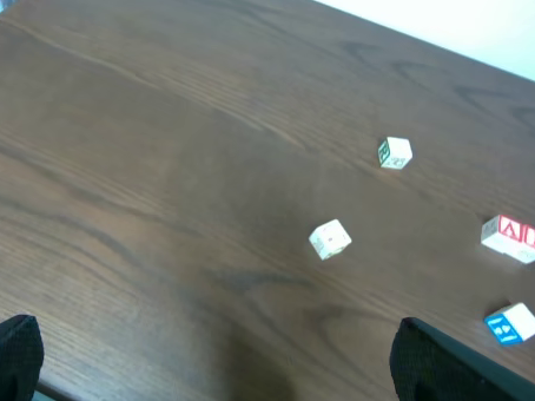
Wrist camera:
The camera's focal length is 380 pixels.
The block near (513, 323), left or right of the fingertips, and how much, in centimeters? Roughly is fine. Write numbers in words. thirty-one centimetres to the right
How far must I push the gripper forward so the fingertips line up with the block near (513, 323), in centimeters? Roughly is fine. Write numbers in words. twenty-three centimetres
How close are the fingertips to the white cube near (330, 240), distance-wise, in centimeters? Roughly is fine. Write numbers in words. thirty-six centimetres
